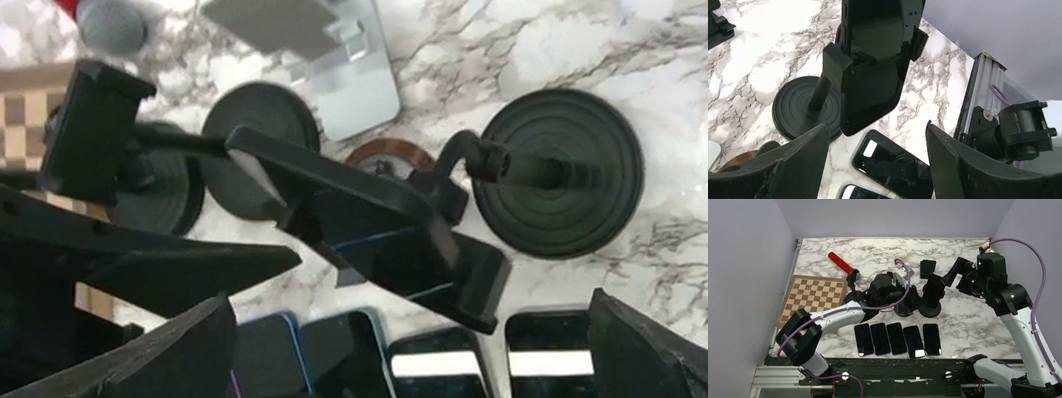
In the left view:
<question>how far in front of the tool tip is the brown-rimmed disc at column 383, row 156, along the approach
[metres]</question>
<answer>0.253m</answer>
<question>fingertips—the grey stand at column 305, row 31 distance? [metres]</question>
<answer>0.311m</answer>
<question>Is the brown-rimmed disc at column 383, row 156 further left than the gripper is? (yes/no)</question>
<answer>yes</answer>
